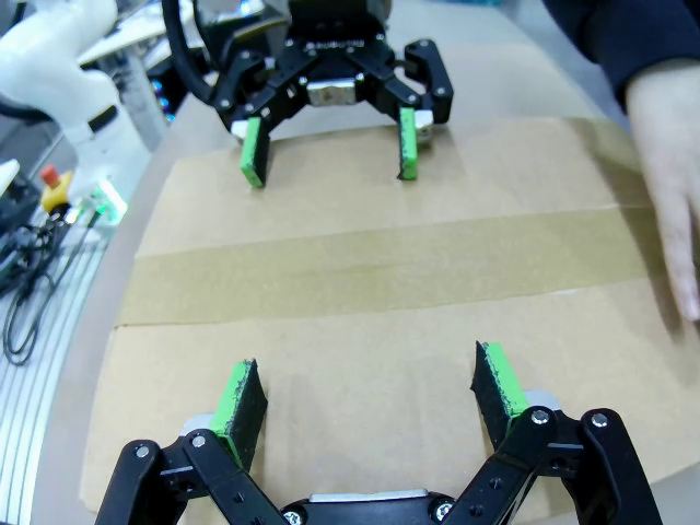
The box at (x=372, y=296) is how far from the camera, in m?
About 0.175 m
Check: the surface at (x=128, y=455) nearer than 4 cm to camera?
No
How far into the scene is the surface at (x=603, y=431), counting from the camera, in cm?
About 8.2 cm
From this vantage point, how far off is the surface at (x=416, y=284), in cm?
About 17.6 cm
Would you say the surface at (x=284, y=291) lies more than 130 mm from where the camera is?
Yes
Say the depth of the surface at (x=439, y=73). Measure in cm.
About 22.8 cm
